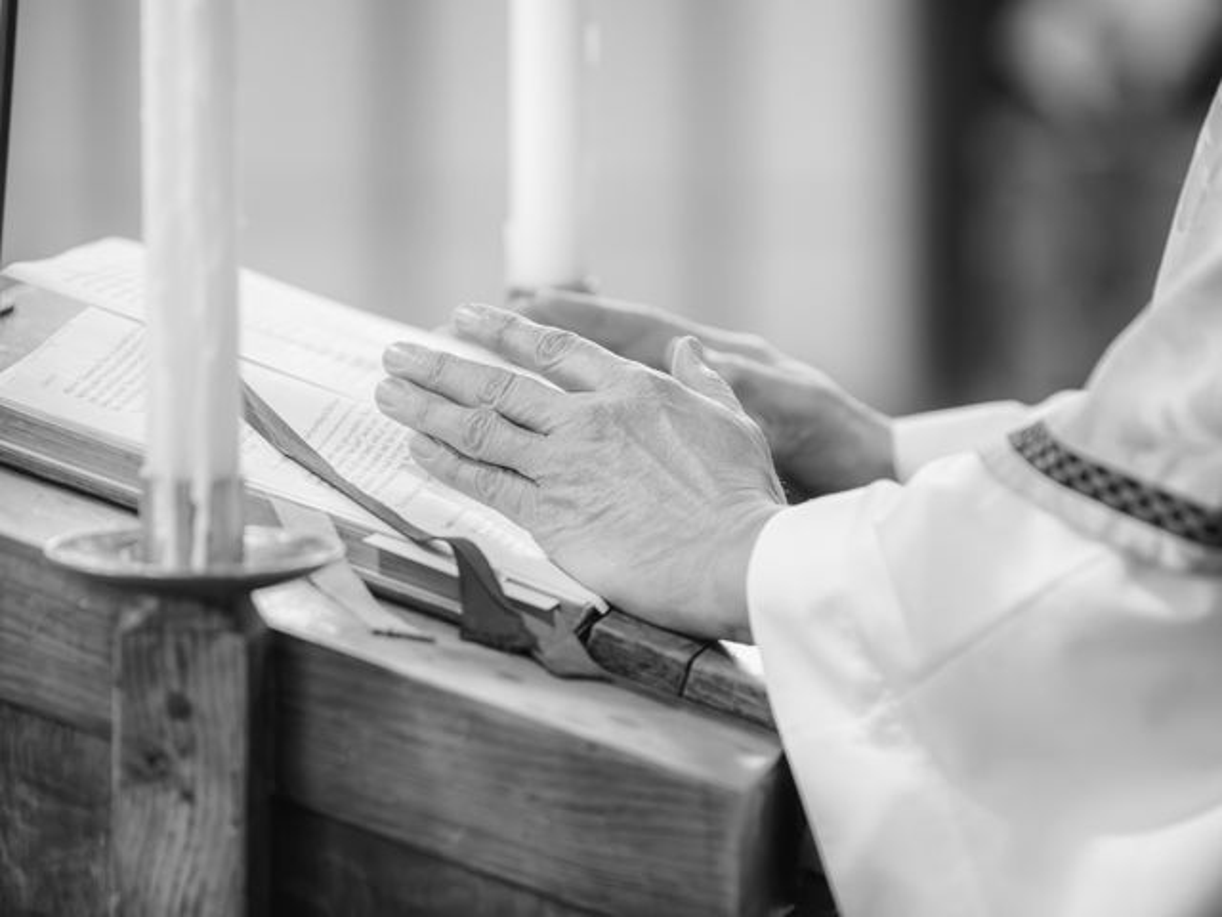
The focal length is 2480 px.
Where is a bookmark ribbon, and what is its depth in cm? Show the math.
Position in the image: (468, 558)
Endpoints: (243, 398), (602, 677)
Apparent size = sqrt((602 - 243)**2 + (677 - 398)**2) = 455 px
True size ~ 21.0 cm
Distance = focal length * true size / apparent size = 2480 * 21.0 / 455 = 114.5 cm
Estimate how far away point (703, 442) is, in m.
1.266
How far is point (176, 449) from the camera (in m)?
0.989
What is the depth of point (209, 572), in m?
0.978
